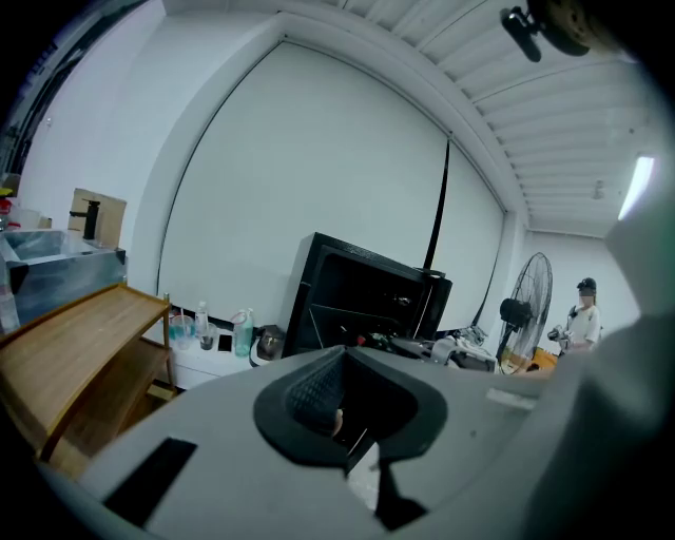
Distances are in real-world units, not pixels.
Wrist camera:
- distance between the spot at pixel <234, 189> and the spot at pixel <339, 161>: 24.0 inches
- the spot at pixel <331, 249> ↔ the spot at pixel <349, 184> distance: 29.0 inches
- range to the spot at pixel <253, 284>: 30.8 inches
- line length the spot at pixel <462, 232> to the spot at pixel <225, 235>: 77.6 inches
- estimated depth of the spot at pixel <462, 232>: 54.1 inches
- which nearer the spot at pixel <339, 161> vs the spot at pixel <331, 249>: The spot at pixel <331, 249>
